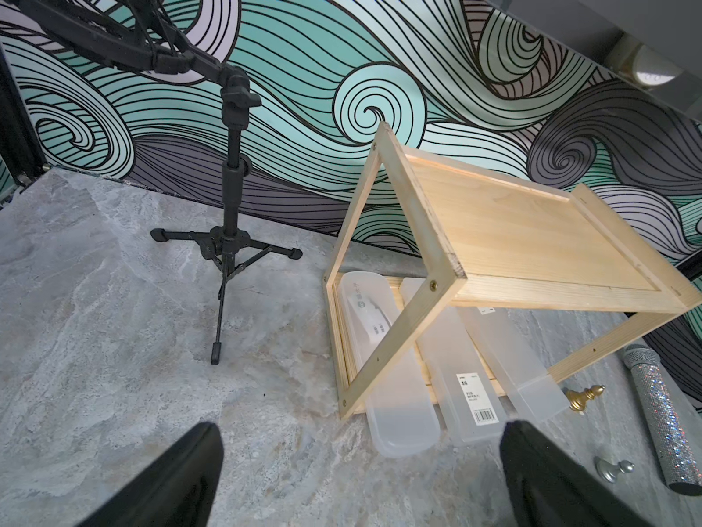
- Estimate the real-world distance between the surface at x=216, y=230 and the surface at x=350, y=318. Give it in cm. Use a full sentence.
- The estimated distance from the surface at x=350, y=318 to the surface at x=216, y=230 is 18.1 cm.
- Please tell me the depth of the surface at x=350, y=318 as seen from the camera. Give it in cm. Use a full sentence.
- The distance from the camera to the surface at x=350, y=318 comes out to 36.2 cm.
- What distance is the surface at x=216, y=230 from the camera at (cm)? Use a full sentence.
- The distance from the camera to the surface at x=216, y=230 comes out to 33.9 cm.
